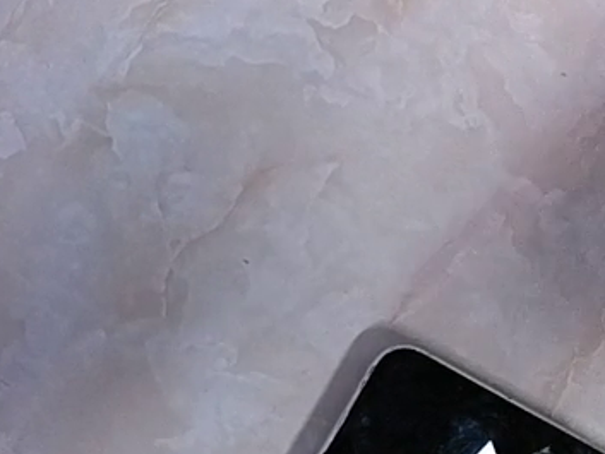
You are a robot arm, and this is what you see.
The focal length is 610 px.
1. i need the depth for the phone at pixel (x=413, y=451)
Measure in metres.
0.190
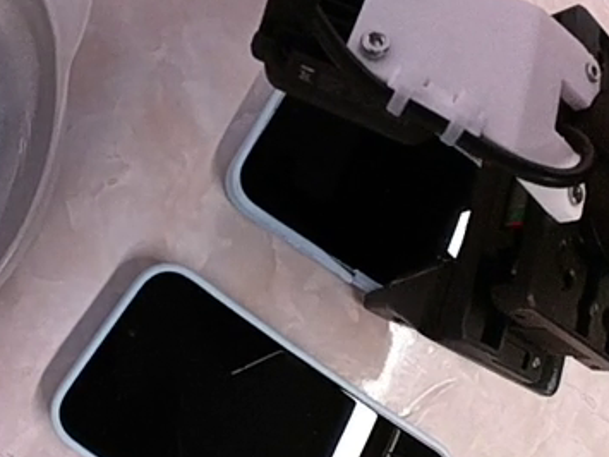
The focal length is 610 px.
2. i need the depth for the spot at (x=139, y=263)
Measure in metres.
0.216
